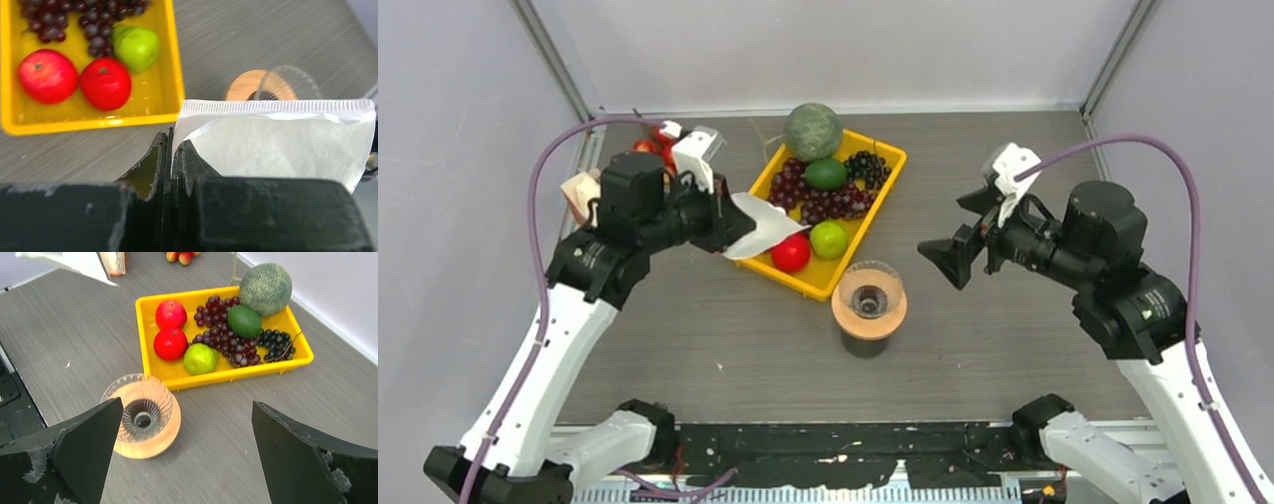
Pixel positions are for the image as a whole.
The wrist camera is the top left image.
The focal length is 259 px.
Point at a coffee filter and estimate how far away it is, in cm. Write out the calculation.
Position in the image: (277, 146)
Edge pixels: (172, 147), (371, 147)
Size in the image = 371 - 172 = 199 px
Physical size ≈ 9.9 cm
Depth = focal length × physical size / size in the image = 259 × 9.9 / 199 = 12.9 cm
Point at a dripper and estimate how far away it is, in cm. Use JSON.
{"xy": [289, 83], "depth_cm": 33.4}
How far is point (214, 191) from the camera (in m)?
0.04
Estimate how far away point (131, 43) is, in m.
0.38
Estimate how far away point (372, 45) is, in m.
0.67
